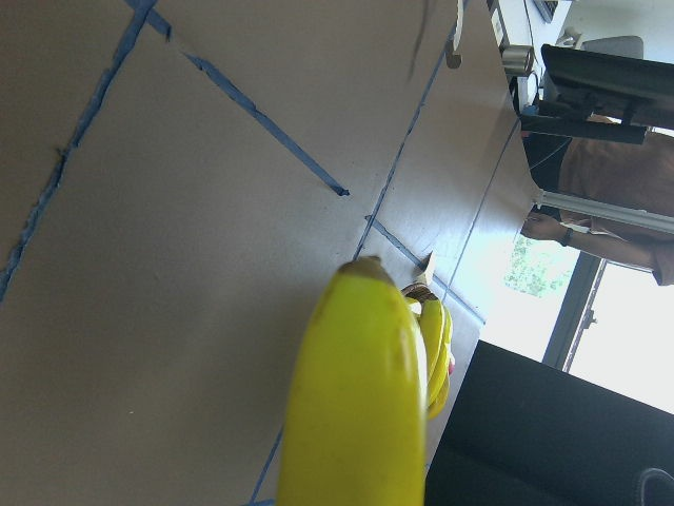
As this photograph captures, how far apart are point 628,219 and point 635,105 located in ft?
1.051

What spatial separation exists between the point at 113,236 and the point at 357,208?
328mm

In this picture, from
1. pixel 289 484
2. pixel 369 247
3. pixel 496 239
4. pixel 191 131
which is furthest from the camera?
pixel 496 239

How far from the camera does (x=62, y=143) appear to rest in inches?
12.11

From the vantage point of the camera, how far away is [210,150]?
0.403 m

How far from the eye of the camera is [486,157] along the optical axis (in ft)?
3.150

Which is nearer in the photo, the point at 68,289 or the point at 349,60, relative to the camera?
the point at 68,289

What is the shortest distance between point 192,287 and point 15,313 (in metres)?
0.142

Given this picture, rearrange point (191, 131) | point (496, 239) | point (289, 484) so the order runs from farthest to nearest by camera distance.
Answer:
point (496, 239) > point (191, 131) > point (289, 484)

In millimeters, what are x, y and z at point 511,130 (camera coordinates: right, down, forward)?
(370, -267, 1044)

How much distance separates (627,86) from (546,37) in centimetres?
49.2

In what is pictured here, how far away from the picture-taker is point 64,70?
0.971ft

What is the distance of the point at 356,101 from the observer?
552mm

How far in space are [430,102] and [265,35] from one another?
0.344 m

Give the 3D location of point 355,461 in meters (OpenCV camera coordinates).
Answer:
(0.004, 0.046, 0.109)

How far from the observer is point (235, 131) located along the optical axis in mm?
420

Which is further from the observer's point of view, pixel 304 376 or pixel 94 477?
pixel 94 477

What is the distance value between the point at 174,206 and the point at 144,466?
24.2 cm

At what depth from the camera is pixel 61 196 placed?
0.316 m

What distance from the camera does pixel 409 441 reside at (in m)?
0.113

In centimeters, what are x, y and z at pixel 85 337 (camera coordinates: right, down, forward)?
(-18.5, 6.0, 35.9)

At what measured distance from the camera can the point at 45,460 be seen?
1.182ft

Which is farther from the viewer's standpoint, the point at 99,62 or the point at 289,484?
the point at 99,62
